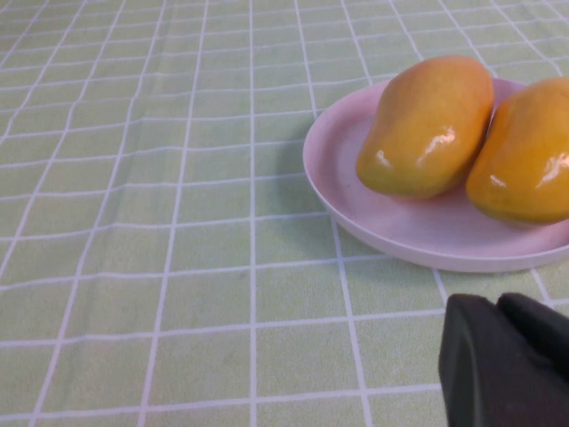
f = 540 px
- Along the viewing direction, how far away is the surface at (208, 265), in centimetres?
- 29.3 cm
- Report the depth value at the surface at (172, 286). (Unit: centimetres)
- 28.4 cm
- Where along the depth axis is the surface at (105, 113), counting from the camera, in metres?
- 0.428 m
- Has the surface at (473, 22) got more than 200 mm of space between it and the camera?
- yes
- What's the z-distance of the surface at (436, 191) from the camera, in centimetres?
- 29.8 cm
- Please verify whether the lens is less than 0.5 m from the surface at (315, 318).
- yes
